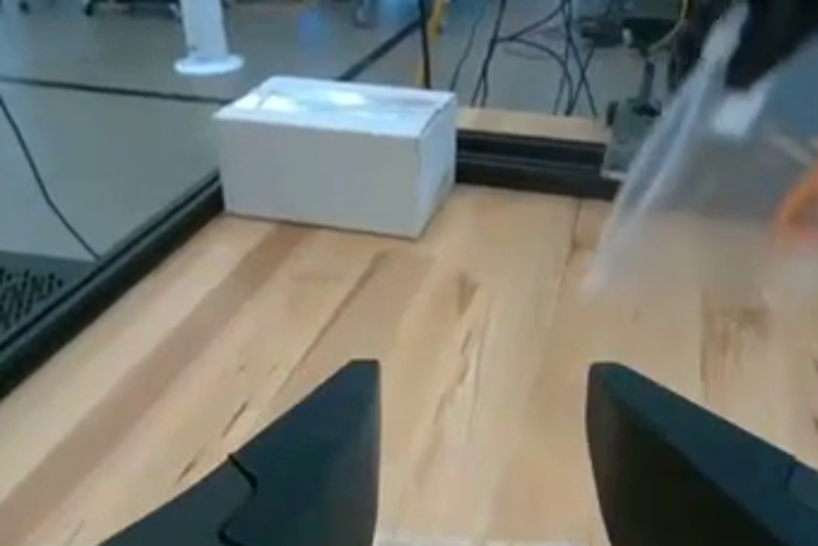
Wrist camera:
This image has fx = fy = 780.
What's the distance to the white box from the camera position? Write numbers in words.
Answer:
twenty-two inches
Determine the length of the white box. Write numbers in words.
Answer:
seven inches
